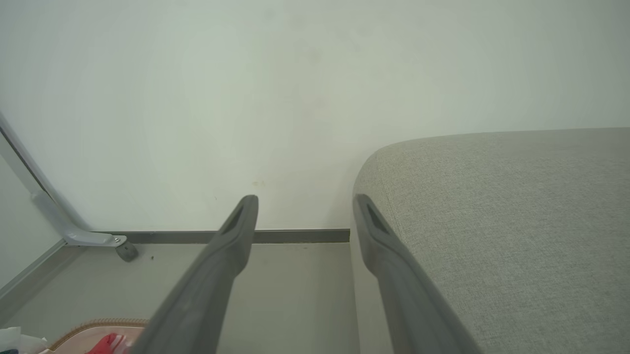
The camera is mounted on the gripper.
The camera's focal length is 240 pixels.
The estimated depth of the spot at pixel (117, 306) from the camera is 57.9 centimetres.
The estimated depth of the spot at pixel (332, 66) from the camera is 44.2 centimetres.
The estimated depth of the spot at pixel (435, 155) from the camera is 35.3 centimetres.
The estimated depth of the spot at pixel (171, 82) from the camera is 48.2 centimetres.
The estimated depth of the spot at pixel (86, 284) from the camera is 64.2 centimetres.
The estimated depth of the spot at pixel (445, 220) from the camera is 24.7 centimetres.
